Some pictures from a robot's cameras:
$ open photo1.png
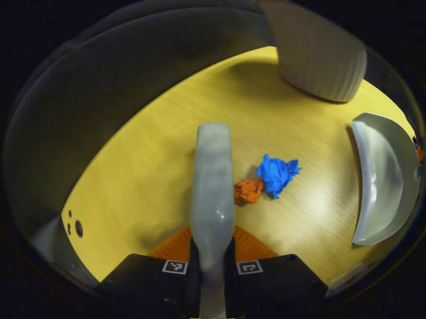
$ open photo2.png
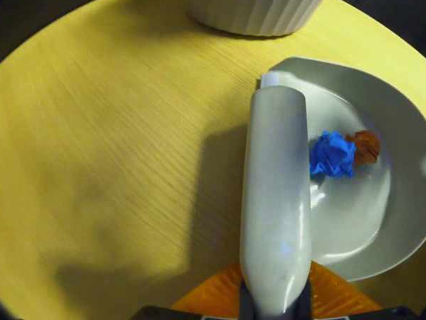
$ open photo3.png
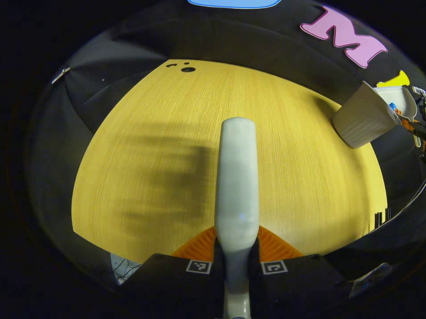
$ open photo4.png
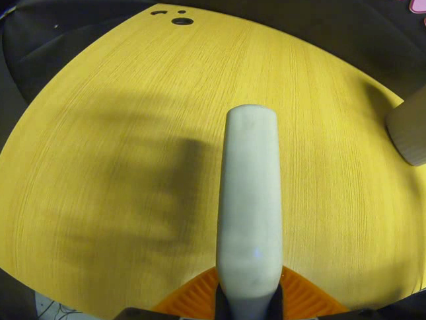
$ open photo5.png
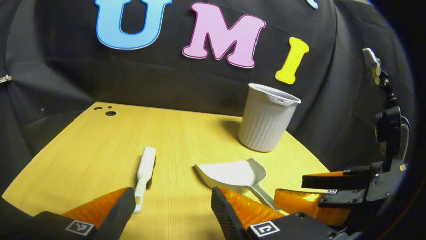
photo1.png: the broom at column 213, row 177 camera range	12 cm
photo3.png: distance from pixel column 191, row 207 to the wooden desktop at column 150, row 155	14 cm
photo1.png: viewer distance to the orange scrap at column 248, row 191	14 cm
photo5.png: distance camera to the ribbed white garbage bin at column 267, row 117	47 cm
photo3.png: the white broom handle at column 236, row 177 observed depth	12 cm
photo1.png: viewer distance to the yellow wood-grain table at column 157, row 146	22 cm
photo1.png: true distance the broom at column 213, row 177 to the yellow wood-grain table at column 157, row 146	14 cm
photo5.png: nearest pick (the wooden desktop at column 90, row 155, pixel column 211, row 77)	the wooden desktop at column 90, row 155
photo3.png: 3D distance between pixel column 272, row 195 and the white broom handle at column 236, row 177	17 cm
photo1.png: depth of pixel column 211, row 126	14 cm
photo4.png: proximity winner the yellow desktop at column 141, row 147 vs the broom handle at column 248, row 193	the broom handle
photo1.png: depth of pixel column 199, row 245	9 cm
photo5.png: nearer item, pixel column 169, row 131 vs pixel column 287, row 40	pixel column 169, row 131
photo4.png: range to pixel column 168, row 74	32 cm
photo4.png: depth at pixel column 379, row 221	28 cm
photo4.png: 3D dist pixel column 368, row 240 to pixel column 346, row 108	33 cm
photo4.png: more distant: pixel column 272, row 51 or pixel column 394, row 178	pixel column 272, row 51
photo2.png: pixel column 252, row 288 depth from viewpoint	10 cm
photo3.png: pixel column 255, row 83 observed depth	44 cm
